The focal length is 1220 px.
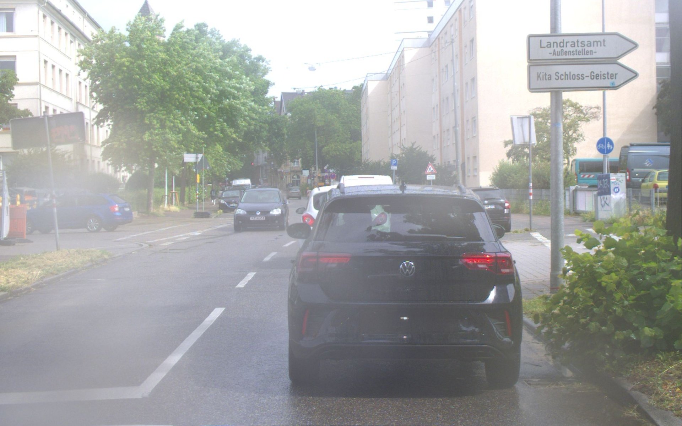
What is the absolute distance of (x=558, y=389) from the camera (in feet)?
30.5

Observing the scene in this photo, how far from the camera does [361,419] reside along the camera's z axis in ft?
27.5

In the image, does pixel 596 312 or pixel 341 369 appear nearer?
pixel 341 369

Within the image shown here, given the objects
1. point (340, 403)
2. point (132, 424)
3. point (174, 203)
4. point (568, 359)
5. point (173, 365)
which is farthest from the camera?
point (174, 203)

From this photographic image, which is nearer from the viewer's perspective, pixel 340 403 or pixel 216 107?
pixel 340 403

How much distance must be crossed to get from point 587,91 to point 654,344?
694 cm

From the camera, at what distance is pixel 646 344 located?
9294 millimetres

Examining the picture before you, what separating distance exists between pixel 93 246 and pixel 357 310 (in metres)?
19.9

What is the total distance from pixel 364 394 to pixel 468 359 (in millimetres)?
781

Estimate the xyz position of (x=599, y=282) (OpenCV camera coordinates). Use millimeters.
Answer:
(2102, 589, 9814)

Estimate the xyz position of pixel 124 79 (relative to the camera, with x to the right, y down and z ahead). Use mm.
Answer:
(-11244, -6718, 63723)

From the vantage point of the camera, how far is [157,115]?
6517 cm

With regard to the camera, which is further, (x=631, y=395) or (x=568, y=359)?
(x=568, y=359)

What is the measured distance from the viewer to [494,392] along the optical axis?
881 centimetres

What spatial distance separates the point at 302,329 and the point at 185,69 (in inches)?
2226

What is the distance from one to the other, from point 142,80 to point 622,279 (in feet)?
186

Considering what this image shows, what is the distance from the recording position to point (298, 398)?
872 centimetres

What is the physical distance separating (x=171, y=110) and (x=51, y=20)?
18.5 meters

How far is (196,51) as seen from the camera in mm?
65566

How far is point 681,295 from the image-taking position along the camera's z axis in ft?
29.7

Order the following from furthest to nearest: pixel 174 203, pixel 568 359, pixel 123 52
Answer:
pixel 174 203 → pixel 123 52 → pixel 568 359

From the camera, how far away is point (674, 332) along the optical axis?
9239mm

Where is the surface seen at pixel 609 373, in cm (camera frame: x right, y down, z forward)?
(209, 127, 939)
